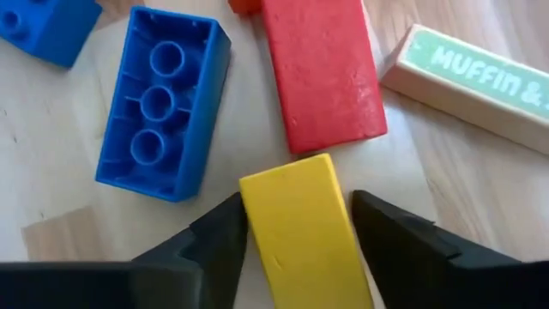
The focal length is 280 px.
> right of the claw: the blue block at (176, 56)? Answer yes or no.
No.
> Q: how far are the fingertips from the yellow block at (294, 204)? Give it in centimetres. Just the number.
3.0
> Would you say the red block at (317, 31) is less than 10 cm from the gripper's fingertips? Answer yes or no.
Yes.
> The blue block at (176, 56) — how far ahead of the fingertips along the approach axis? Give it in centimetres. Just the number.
0.9
